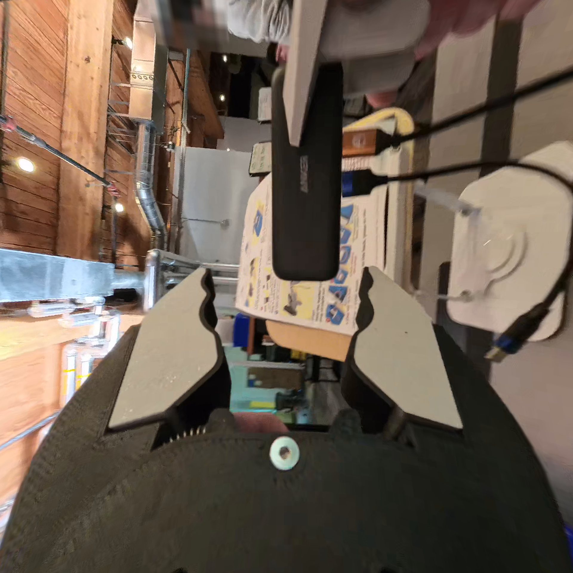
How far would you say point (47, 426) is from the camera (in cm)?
230.0

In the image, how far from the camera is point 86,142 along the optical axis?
8.500 ft

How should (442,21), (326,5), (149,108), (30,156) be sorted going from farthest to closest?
1. (149,108)
2. (30,156)
3. (442,21)
4. (326,5)

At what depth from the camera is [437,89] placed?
0.501 m

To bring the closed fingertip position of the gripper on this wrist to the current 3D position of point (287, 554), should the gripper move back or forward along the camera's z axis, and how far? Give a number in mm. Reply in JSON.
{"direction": "back", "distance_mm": 105}

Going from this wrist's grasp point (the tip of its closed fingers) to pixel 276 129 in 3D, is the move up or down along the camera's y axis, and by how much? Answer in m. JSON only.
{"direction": "up", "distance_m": 0.078}

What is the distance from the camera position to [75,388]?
248.0 cm

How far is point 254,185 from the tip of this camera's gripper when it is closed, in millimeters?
4794

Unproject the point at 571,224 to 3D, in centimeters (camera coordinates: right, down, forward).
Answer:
(30.0, -6.5, 25.3)

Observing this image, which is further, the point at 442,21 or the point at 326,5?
the point at 442,21

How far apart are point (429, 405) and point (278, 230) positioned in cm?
10.9

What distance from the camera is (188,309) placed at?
0.305ft

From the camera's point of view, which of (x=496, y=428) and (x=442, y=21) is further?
(x=442, y=21)

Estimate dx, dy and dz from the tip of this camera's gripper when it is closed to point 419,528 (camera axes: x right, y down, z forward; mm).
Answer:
(21, 51, -103)

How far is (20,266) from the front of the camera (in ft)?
4.834

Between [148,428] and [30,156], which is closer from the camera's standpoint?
[148,428]

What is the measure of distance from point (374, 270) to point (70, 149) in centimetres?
371.6

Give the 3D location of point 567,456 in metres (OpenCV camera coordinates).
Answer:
(0.287, 0.173, 0.245)

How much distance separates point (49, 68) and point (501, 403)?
402.4cm

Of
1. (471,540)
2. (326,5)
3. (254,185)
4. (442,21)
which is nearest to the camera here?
(471,540)

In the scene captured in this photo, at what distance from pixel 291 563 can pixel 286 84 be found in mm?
170

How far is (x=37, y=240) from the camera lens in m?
2.411

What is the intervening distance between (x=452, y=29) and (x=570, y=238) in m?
0.258

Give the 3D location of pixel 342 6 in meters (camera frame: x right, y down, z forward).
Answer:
(0.025, -0.126, 0.108)

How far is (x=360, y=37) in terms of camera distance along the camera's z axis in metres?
0.110

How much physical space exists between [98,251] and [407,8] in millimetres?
3455

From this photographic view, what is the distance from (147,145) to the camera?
2.905 m
